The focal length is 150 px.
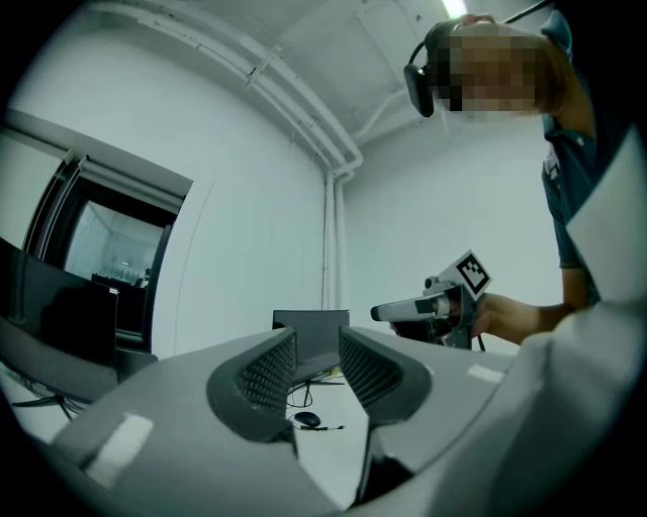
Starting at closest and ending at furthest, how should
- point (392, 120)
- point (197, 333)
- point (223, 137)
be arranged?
point (197, 333), point (223, 137), point (392, 120)

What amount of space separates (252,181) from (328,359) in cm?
120.6

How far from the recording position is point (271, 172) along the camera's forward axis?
1.050m

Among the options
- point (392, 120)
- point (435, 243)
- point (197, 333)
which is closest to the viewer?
point (197, 333)

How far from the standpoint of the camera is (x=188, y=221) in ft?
1.822

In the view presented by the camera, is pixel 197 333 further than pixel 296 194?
No

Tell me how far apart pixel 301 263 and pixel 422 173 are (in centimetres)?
154.3

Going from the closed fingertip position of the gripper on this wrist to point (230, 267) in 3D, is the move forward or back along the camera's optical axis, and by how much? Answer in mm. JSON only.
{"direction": "forward", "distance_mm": 599}

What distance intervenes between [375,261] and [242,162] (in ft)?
4.326

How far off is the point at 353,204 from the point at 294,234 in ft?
2.951

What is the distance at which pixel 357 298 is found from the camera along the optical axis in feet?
4.375

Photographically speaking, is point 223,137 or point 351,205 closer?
point 223,137

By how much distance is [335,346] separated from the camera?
2.762 feet

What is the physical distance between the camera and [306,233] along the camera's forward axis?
4.076 feet

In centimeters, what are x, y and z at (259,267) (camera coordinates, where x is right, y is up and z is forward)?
(-35.4, -6.5, 84.3)

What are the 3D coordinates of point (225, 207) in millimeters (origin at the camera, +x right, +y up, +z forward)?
(-514, 264, 731)

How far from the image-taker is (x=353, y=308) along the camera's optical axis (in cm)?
132.4

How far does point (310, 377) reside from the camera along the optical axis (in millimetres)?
666

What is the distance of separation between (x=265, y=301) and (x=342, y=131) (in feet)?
5.294

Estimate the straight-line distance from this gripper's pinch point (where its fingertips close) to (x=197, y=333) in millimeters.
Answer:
727

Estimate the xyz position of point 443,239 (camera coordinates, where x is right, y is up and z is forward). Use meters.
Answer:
(1.027, 0.135, 1.074)

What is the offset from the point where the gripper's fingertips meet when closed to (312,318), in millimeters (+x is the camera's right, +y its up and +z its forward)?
(-49, -278, 658)

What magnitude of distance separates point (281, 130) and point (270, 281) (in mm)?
1438

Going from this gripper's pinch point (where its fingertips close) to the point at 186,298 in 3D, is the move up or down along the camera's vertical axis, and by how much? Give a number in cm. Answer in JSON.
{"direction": "down", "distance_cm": 12.7}

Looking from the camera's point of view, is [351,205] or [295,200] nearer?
[295,200]

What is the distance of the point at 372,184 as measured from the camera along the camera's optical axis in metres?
1.621

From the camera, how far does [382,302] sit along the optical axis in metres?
1.208
